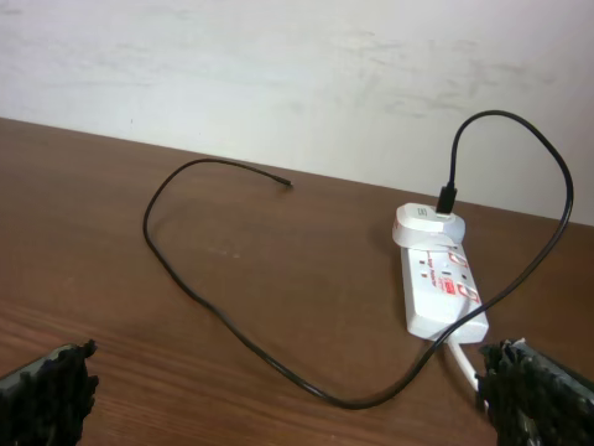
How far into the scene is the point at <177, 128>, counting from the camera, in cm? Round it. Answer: 63 cm
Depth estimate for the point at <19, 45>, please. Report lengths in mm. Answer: 606 mm
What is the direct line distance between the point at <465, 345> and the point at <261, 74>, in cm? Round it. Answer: 43 cm
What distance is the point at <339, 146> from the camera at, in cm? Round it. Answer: 60 cm
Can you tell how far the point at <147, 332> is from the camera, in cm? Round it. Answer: 31 cm
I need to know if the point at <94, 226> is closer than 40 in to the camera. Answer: Yes
